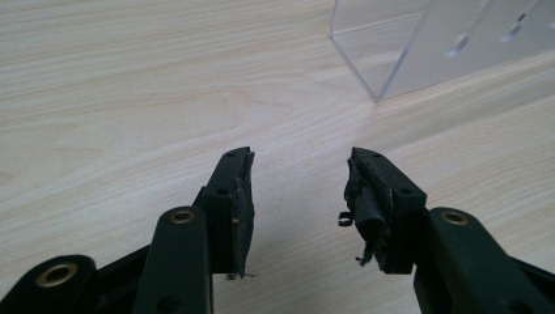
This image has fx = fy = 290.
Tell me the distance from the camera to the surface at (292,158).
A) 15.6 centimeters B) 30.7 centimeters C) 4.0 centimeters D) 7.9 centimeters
A
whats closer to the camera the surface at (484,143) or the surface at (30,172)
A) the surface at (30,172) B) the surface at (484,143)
A
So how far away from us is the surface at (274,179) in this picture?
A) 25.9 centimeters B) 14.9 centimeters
B
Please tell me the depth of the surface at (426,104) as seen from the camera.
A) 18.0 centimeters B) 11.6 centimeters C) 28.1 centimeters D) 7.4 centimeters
A
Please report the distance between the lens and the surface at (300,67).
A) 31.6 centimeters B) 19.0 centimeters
B
